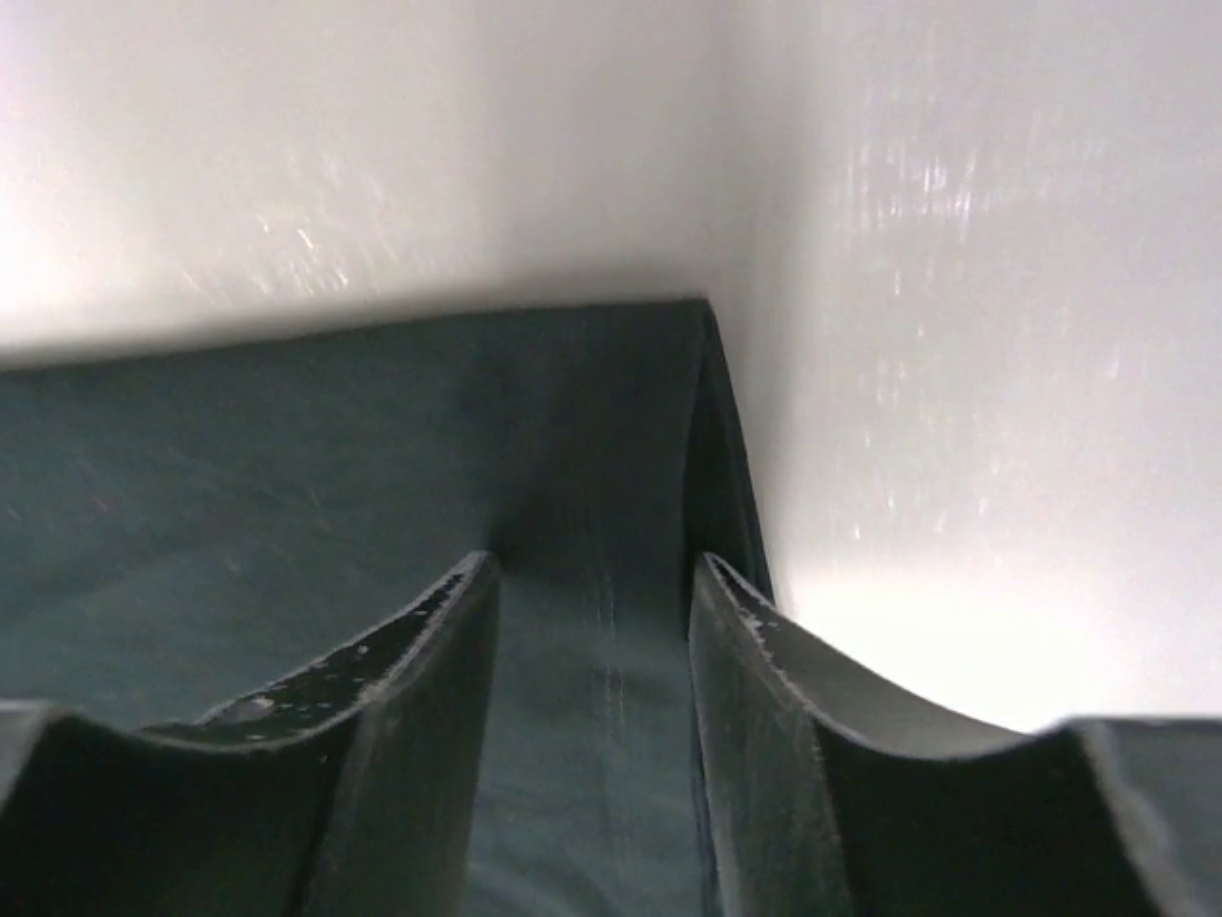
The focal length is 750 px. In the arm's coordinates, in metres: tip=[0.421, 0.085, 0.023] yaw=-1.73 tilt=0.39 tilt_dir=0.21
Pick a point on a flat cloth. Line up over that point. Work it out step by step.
Flat cloth: at (287, 459)
Where the gripper would land: (592, 564)
Gap right in the picture: about -0.062 m
Gap up in the picture: about 0.018 m
Picture right, in the arm's axes = (cos(yaw), sin(yaw)) = (cos(-1.73), sin(-1.73)) = (-0.159, -0.987)
Picture up, in the arm's axes = (-sin(yaw), cos(yaw)) = (0.987, -0.159)
Move = gap right * picture right + gap up * picture up = -0.062 * (-0.159, -0.987) + 0.018 * (0.987, -0.159) = (0.028, 0.058) m
Goal = tip + move = (0.421, 0.085) + (0.028, 0.058) = (0.449, 0.143) m
Distance to move = sqrt(0.028^2 + 0.058^2) = 0.064 m
Already lined up (within 0.02 m)? 0.064 >= 0.02, so no
